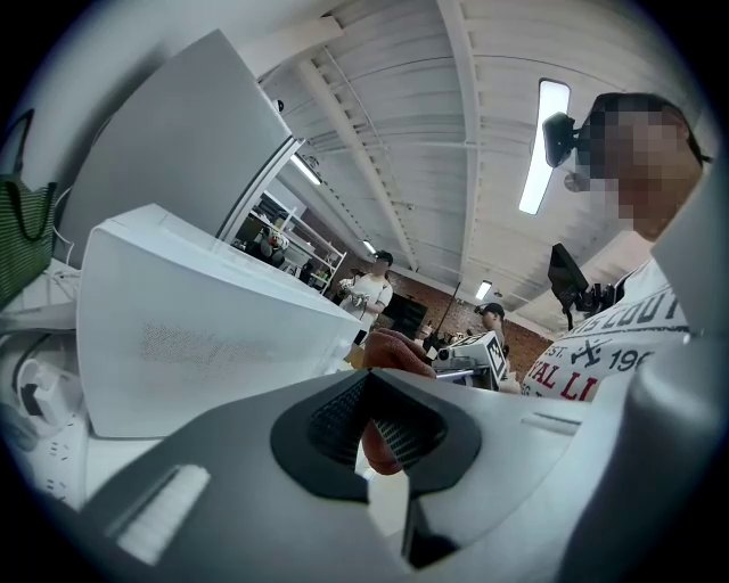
<question>Out of the surface at (450, 139) and the surface at (257, 330), which one is the farther away?</question>
<answer>the surface at (450, 139)</answer>
<question>Kindly provide the distance between the surface at (275, 185) and the surface at (271, 166). In centimetres, please. Roughly is fine. Spell it out.</question>
<answer>three hundred eighty-six centimetres</answer>
<question>Looking at this photo, what's the depth of the surface at (271, 166) in centimetres? Roughly is fine. Spell it out.</question>
<answer>fifty-three centimetres</answer>
